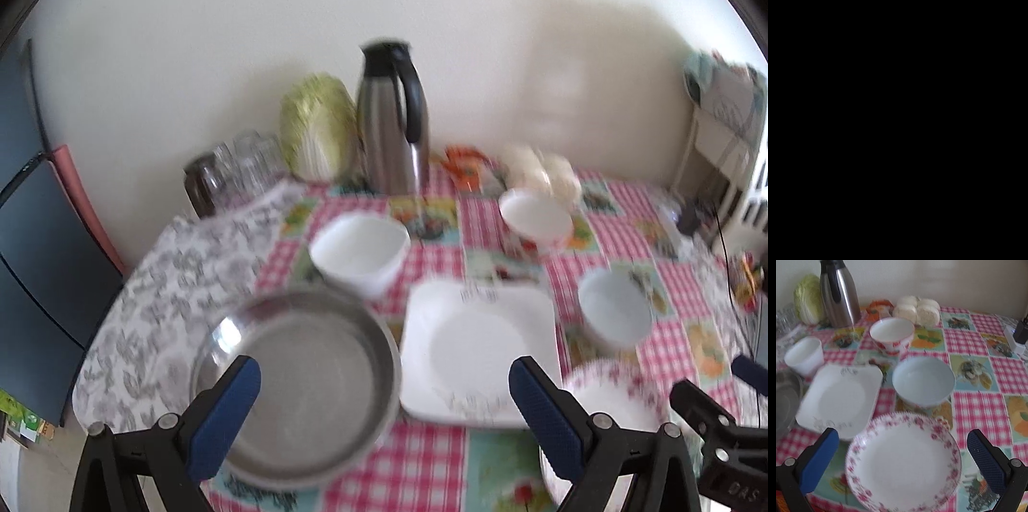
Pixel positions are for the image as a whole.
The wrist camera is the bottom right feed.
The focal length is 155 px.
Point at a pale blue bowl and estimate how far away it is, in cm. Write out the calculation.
Location: (924, 382)
Edge pixels: (892, 382), (955, 382)
Span in the image = 955 − 892 = 63 px
Real span ≈ 11.5 cm
Depth = focal length × real span ÷ span in the image = 155 × 11.5 ÷ 63 = 28.3 cm
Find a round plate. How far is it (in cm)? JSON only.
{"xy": [904, 463], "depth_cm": 23.2}
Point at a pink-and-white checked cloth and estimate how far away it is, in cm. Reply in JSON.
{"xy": [971, 342], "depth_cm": 41.9}
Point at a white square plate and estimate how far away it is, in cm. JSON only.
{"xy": [841, 397], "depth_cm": 31.4}
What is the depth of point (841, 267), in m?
0.363
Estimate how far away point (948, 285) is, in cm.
52.9
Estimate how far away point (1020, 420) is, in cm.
26.4
